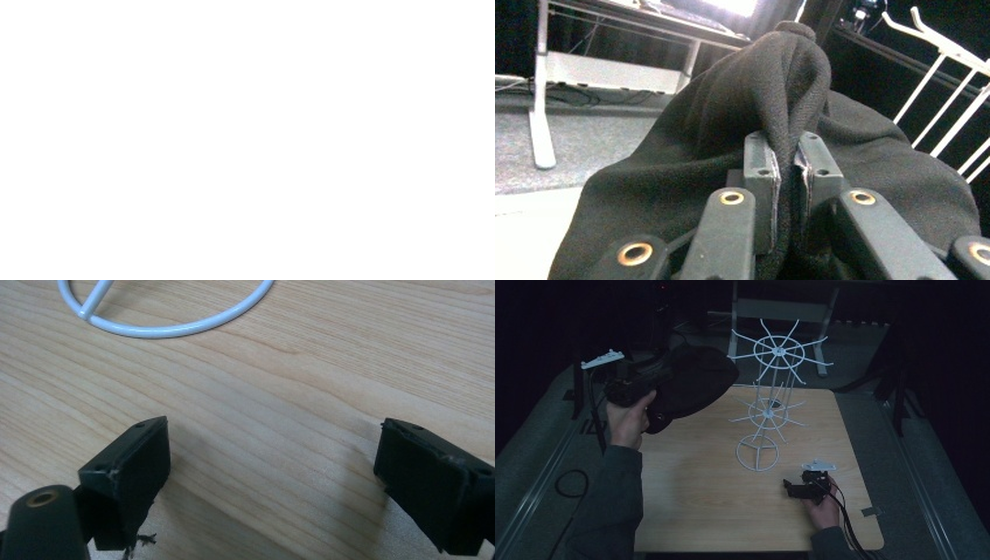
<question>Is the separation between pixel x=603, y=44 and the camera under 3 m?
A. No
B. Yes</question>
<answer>B</answer>
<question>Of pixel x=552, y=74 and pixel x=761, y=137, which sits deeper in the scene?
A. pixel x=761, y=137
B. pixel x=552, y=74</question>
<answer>B</answer>
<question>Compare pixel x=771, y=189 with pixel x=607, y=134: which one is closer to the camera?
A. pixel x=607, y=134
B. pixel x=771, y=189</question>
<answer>B</answer>
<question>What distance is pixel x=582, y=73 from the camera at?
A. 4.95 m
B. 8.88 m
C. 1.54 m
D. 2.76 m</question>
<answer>C</answer>
